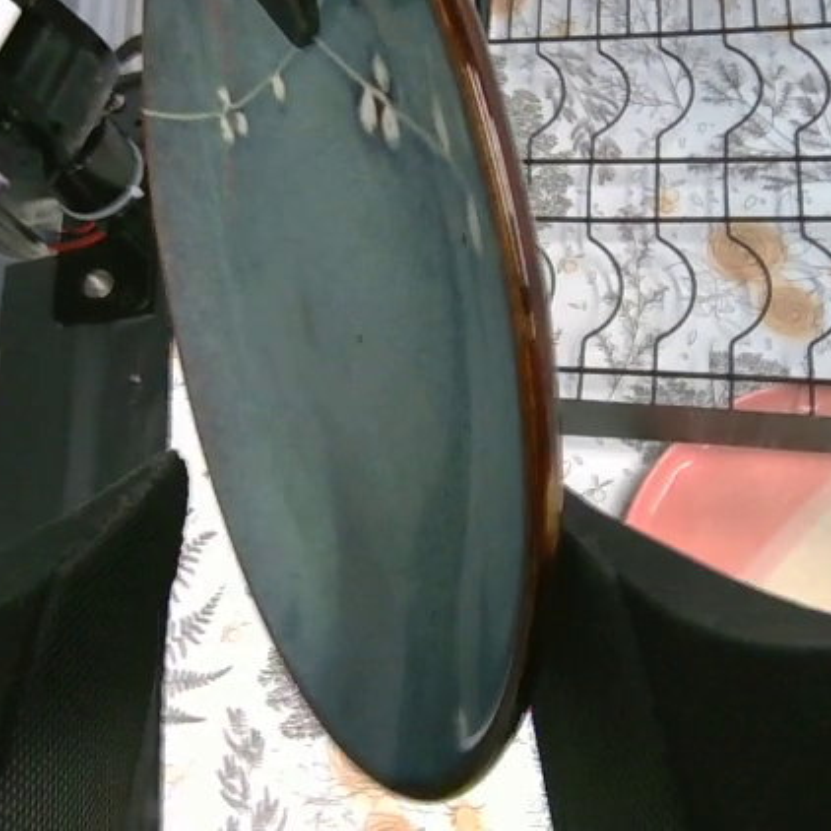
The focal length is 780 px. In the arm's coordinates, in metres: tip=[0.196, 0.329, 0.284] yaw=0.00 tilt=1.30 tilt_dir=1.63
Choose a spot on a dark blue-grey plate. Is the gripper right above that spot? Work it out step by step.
Dark blue-grey plate: pixel (353, 270)
Going straight down, the gripper lands at: (349, 478)
Gap right in the image: about 0.006 m
Gap up in the image: about 0.034 m
Image right, in the arm's axes = (cos(yaw), sin(yaw)) = (cos(0.00), sin(0.00)) = (1.000, 0.000)
Image up, in the arm's axes = (-sin(yaw), cos(yaw)) = (0.000, 1.000)
Move = gap right * image right + gap up * image up = 0.006 * (1.000, 0.000) + 0.034 * (0.000, 1.000) = (0.006, 0.034) m
Goal = tip + move = (0.196, 0.329) + (0.006, 0.034) = (0.202, 0.363) m
Length of the move = sqrt(0.006^2 + 0.034^2) = 0.035 m
Lined up (within 0.02 m)? 0.035 >= 0.02, so no
